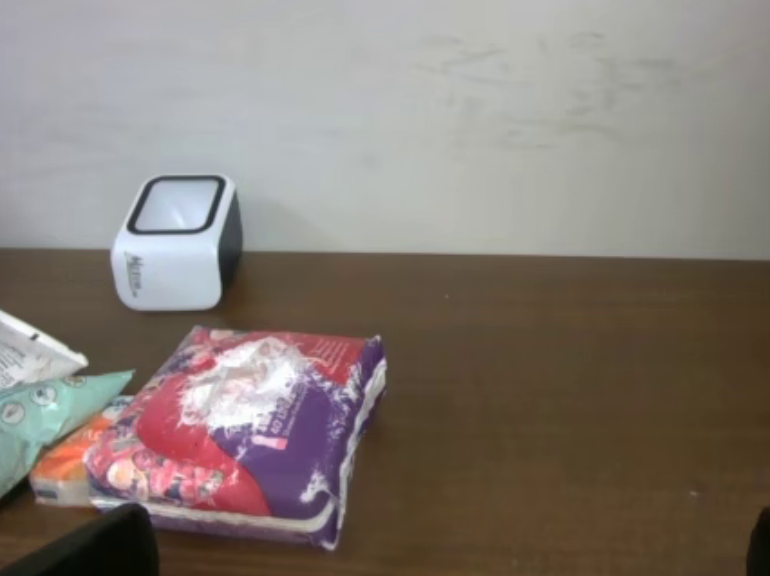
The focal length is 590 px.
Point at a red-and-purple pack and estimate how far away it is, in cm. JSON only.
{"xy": [226, 448], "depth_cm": 27.5}
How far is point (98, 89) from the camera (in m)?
0.55
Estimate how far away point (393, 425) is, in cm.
38.2
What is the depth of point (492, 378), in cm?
42.8
